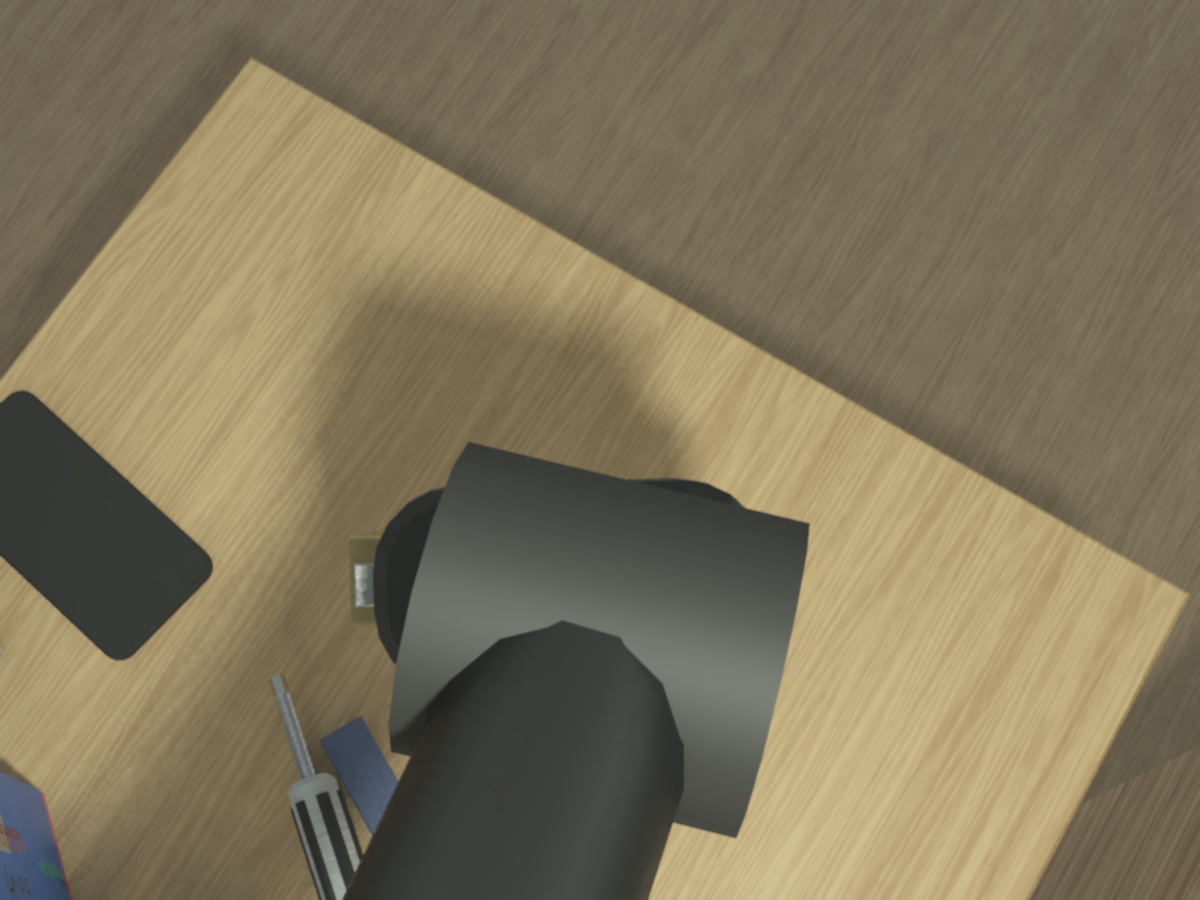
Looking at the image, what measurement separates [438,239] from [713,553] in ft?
2.22

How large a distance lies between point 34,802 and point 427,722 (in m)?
0.60

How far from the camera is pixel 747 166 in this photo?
2066 millimetres

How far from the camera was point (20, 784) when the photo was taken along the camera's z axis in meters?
0.86

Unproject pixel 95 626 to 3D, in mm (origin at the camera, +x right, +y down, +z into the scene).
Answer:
(-255, 89, 915)

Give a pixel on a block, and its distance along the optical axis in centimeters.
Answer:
(361, 769), 89.0 centimeters

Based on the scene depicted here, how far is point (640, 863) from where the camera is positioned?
310mm

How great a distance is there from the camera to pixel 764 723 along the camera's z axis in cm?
32.9

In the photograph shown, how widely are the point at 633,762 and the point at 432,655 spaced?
0.04m

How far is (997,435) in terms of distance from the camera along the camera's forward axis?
6.456ft

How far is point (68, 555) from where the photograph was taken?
0.93 m

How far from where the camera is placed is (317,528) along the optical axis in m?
0.94

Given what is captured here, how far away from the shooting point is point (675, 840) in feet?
2.93

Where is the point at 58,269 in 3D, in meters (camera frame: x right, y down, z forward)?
(-0.602, -0.201, 2.015)

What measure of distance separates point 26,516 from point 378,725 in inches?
8.37

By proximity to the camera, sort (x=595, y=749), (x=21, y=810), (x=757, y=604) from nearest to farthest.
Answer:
(x=595, y=749) → (x=757, y=604) → (x=21, y=810)

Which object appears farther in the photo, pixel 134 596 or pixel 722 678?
pixel 134 596
